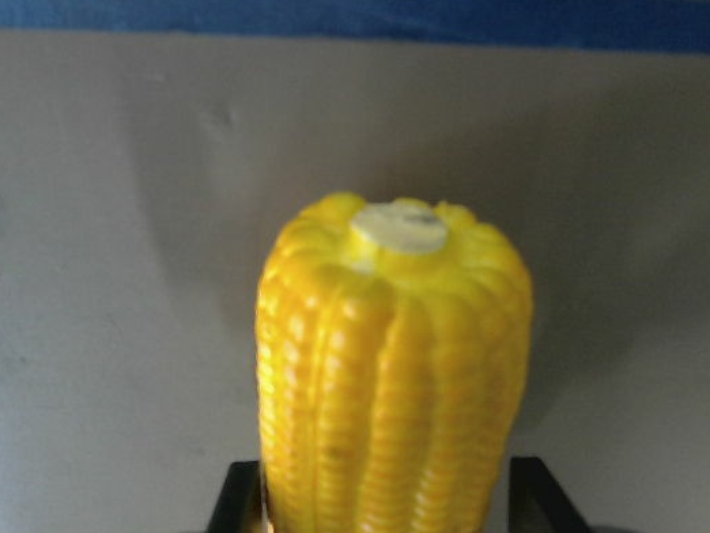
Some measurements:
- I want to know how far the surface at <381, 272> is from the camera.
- About 3.8 inches
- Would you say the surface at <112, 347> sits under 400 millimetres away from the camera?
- Yes
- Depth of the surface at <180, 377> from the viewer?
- About 6.1 inches
